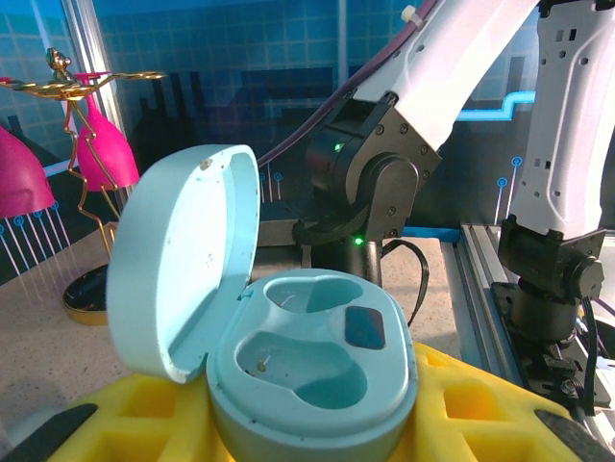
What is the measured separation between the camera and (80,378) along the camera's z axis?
41.4 centimetres

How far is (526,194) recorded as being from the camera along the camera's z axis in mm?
370

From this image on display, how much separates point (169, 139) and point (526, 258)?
2.293 feet

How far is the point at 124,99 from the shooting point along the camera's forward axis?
77.9 cm

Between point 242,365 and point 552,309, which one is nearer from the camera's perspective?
point 242,365

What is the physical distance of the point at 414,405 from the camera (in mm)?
65

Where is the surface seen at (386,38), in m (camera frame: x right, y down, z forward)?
(0.133, -0.320, 0.623)

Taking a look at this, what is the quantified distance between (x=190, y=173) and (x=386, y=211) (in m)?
0.18

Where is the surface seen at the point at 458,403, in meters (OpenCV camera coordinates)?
(0.028, 0.032, 0.069)

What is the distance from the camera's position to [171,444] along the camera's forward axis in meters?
0.05

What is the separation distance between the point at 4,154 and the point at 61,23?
37.5 centimetres

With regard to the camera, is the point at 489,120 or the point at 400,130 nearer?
the point at 400,130

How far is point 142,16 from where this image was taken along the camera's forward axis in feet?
2.30

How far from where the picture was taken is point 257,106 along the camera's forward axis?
0.72 metres

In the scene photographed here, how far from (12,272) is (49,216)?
0.12m

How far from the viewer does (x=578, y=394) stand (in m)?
0.35

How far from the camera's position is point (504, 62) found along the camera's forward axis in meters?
0.60

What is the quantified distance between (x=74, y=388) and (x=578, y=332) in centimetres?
57.1

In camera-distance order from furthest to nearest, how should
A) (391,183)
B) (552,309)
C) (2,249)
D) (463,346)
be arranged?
1. (2,249)
2. (463,346)
3. (552,309)
4. (391,183)

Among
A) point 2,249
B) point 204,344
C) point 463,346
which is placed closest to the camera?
point 204,344

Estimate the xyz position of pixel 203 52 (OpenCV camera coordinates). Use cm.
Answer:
(-19.7, -33.6, 70.2)

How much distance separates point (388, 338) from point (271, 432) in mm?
30
